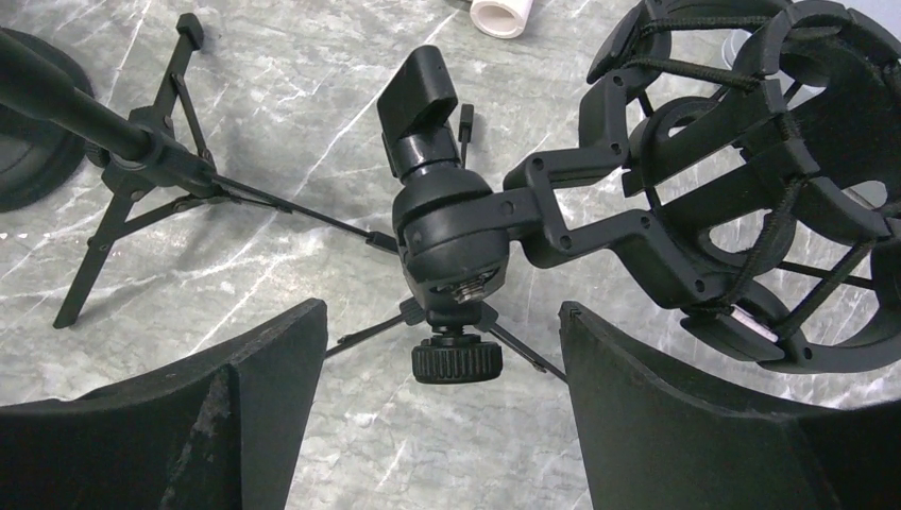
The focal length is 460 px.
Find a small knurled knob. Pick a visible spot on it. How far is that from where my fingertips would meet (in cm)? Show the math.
Where the fingertips would meet: at (441, 311), depth ≈ 14.9 cm
Small knurled knob: at (468, 361), depth ≈ 10.7 cm
Ahead = object depth − fingertip depth = 10.7 − 14.9 = -4.2 cm
Right of the fingertips ≈ 0.8 cm
Down from the fingertips ≈ 0.7 cm
Total distance = √(ahead² + right² + down²) = √((-4.2)² + 0.8² + 0.7²) = 4.3 cm
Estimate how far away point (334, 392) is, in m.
0.252
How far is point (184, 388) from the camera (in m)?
0.077
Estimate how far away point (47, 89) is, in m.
0.144
